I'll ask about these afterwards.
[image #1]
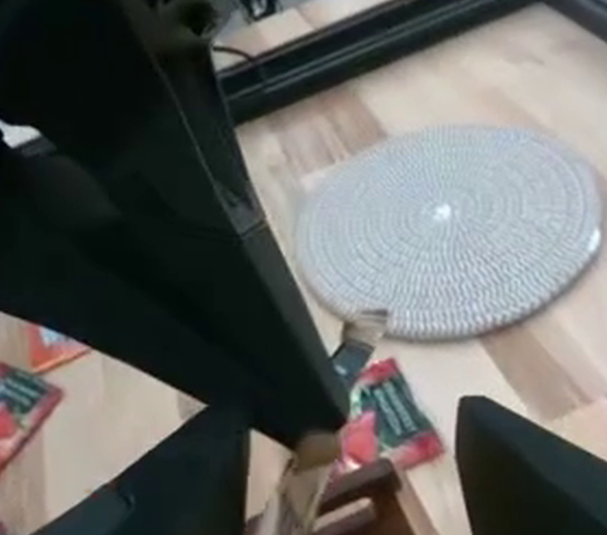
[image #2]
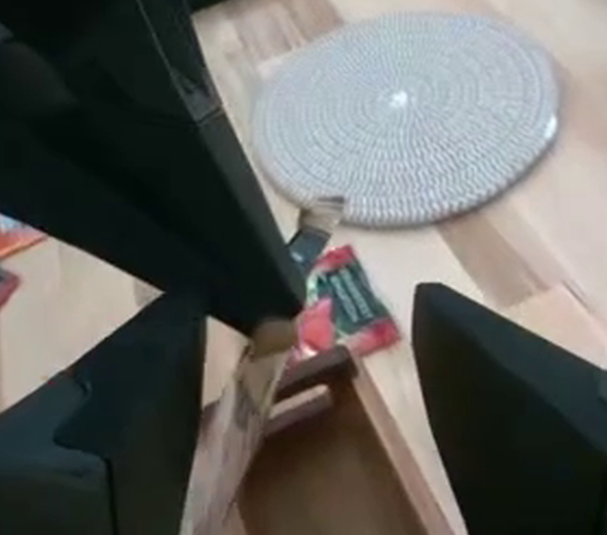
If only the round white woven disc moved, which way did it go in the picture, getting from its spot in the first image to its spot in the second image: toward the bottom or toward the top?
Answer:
toward the top
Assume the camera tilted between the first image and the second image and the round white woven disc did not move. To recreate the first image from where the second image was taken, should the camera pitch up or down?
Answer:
up
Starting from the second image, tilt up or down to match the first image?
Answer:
up
